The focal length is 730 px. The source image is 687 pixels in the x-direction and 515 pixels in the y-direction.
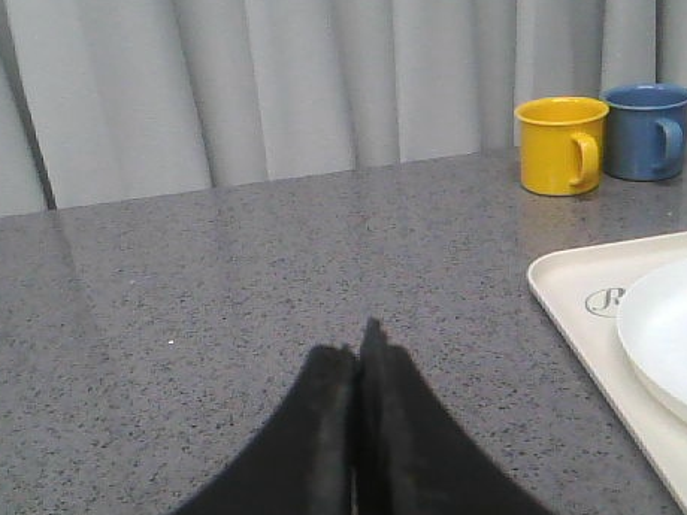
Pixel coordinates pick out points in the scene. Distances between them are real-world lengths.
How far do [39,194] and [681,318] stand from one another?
58.3 cm

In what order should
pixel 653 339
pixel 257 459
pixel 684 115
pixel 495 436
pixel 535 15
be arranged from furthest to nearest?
pixel 535 15 > pixel 684 115 > pixel 653 339 > pixel 495 436 > pixel 257 459

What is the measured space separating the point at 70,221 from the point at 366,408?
64.4 cm

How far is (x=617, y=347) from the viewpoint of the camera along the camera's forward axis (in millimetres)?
420

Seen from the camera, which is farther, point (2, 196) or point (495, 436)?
point (2, 196)

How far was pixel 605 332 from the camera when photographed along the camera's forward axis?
435mm

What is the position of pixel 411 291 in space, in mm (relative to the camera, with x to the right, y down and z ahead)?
(47, 24, 506)

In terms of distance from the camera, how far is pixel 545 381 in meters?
0.402

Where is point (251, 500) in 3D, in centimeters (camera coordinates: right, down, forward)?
(-0.9, 2.4, 7.4)

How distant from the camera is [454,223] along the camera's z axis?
0.602 m

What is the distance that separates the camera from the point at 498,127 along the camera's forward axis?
0.759 m

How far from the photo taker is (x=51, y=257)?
626mm

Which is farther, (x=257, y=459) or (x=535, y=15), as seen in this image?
(x=535, y=15)

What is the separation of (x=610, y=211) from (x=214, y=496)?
56.6cm

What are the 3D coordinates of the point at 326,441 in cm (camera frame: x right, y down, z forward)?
(-0.2, 2.2, 8.8)

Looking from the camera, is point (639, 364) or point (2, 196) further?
point (2, 196)

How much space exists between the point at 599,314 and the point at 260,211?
330 millimetres

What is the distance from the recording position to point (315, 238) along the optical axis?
1.982 ft

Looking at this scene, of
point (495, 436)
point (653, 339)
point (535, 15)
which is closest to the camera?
point (495, 436)

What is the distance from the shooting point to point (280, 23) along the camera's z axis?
2.211 ft

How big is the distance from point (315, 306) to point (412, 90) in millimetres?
305

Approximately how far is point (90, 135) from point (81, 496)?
0.418 metres

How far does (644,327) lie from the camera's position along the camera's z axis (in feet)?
1.386
